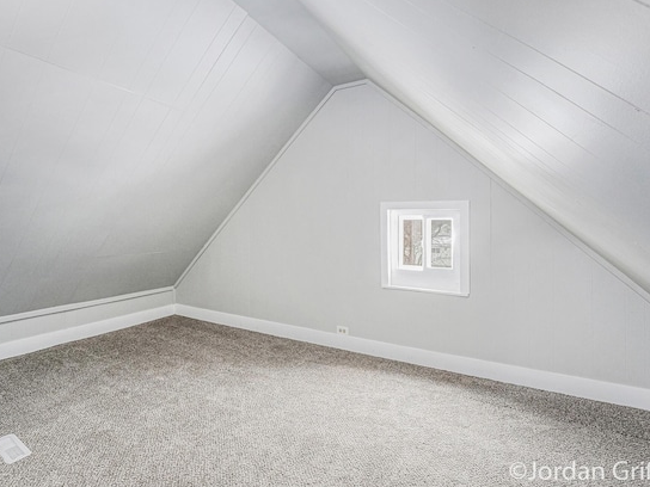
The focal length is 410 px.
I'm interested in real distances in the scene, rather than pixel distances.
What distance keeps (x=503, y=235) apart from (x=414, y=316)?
916 millimetres

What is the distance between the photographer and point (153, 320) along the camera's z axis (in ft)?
14.7

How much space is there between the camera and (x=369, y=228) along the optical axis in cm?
338

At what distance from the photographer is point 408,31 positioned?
2.97 feet

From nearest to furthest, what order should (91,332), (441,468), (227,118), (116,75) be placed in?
(441,468)
(116,75)
(227,118)
(91,332)

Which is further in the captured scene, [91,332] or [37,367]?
[91,332]

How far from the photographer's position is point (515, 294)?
9.18 feet

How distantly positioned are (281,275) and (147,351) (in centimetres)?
133

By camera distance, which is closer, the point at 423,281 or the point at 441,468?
the point at 441,468

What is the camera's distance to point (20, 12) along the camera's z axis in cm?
174

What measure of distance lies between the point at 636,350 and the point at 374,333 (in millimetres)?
1745

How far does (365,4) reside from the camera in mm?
969

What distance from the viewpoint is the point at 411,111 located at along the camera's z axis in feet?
10.2

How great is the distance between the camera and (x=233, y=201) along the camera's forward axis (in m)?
4.06

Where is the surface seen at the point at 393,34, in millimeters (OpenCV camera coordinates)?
(176, -538, 1044)

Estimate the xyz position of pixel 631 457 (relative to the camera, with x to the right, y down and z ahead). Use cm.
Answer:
(146, 102, 194)

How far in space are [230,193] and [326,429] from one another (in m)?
2.43

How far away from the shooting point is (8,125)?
2088 millimetres

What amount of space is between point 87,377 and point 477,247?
294 centimetres

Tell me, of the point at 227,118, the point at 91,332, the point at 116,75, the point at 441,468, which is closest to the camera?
the point at 441,468

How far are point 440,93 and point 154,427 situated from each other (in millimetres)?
2185

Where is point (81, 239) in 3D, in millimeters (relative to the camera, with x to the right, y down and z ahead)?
(-1885, -33, 3170)

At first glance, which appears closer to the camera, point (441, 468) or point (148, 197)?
point (441, 468)
